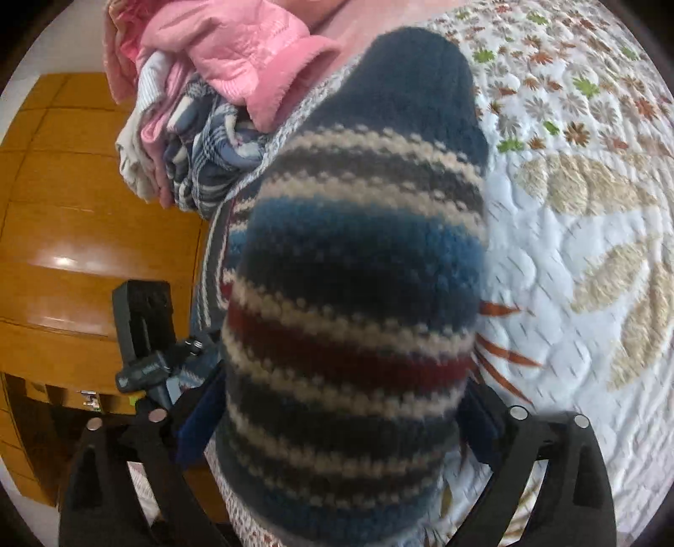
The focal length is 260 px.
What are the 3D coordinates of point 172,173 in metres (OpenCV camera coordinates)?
(-0.335, -0.231, 0.410)

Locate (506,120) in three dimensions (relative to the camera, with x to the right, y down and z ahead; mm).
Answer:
(75, -74, 78)

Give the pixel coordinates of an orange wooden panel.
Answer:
[63,211]

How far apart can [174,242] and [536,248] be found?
1758 millimetres

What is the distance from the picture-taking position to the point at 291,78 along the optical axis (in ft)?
0.715

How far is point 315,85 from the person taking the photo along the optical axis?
0.768 feet

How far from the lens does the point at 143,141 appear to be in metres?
0.305

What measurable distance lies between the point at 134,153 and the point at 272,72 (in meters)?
0.353

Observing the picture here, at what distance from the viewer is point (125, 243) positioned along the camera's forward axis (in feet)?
3.913

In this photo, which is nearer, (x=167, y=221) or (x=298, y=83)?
(x=298, y=83)

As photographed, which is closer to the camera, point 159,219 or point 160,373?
point 160,373

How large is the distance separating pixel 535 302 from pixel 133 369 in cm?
28.6

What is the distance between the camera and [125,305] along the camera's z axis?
7.48 inches

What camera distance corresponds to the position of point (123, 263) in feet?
3.891

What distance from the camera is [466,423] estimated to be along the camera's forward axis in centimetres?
7.7

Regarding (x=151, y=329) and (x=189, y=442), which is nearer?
(x=189, y=442)

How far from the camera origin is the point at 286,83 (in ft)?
0.722

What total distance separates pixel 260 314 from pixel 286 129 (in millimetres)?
292
